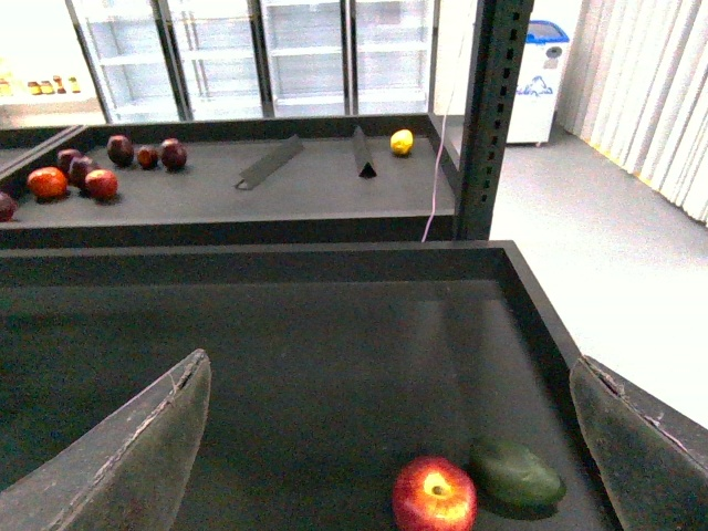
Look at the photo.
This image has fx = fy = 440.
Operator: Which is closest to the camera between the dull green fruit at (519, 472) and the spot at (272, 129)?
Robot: The dull green fruit at (519, 472) is nearer the lens.
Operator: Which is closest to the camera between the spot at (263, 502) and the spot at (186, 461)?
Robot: The spot at (186, 461) is nearer the lens.
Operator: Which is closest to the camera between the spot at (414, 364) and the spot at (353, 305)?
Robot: The spot at (414, 364) is nearer the lens.
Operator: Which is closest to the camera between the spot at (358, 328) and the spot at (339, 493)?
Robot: The spot at (339, 493) is nearer the lens.
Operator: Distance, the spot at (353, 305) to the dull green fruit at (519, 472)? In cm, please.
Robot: Straight line: 38.8 cm.
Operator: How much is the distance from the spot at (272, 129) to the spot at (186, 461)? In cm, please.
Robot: Approximately 151.3 cm.
